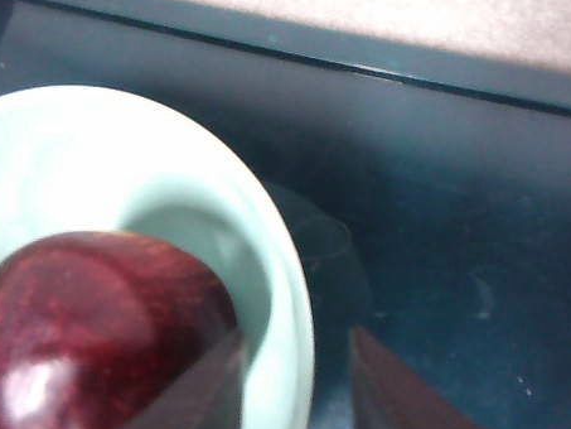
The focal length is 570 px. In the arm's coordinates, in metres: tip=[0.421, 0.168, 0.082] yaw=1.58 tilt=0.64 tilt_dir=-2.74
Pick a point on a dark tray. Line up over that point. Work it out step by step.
Dark tray: at (484, 212)
Where the gripper would land: (299, 346)
Gap right in the image ≈ 0.042 m
Gap up in the image ≈ 0.037 m
Image right, in the arm's axes = (cos(yaw), sin(yaw)) = (cos(1.58), sin(1.58)) = (-0.009, 1.000)
Image up, in the arm's axes = (-sin(yaw), cos(yaw)) = (-1.000, -0.009)
Move = gap right × image right + gap up × image up = 0.042 × (-0.009, 1.000) + 0.037 × (-1.000, -0.009) = (-0.037, 0.042) m
New position = tip + move = (0.421, 0.168) + (-0.037, 0.042) = (0.384, 0.210) m
Distance to move = √((-0.037)² + 0.042²) = 0.056 m
Lined up before moving (within 0.02 m)? 0.056 ≥ 0.02, so no
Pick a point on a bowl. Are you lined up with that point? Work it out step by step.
Bowl: at (37, 162)
Where the gripper would land: (299, 346)
Gap right in the image ≈ -0.074 m
Gap up in the image ≈ 0.048 m
Image right, in the arm's axes = (cos(yaw), sin(yaw)) = (cos(1.58), sin(1.58)) = (-0.009, 1.000)
Image up, in the arm's axes = (-sin(yaw), cos(yaw)) = (-1.000, -0.009)
Move = gap right × image right + gap up × image up = -0.074 × (-0.009, 1.000) + 0.048 × (-1.000, -0.009) = (-0.047, -0.074) m
New position = tip + move = (0.421, 0.168) + (-0.047, -0.074) = (0.374, 0.094) m
Distance to move = √((-0.047)² + (-0.074)²) = 0.088 m
Lined up (within 0.02 m)? 0.088 ≥ 0.02, so no
